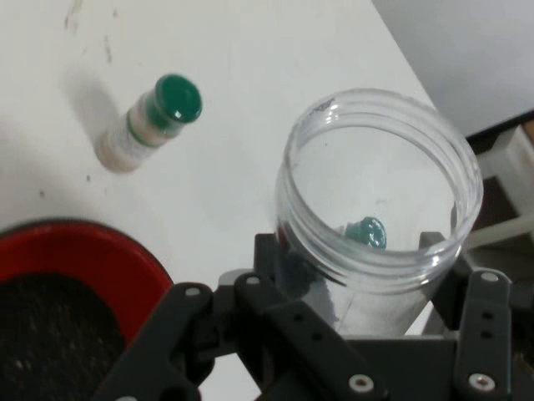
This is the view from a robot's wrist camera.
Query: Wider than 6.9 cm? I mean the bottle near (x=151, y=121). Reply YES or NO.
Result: NO.
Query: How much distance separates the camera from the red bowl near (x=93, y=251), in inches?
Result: ~13.5 in.
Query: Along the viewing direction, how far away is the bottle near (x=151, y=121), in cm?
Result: ~35.5 cm.
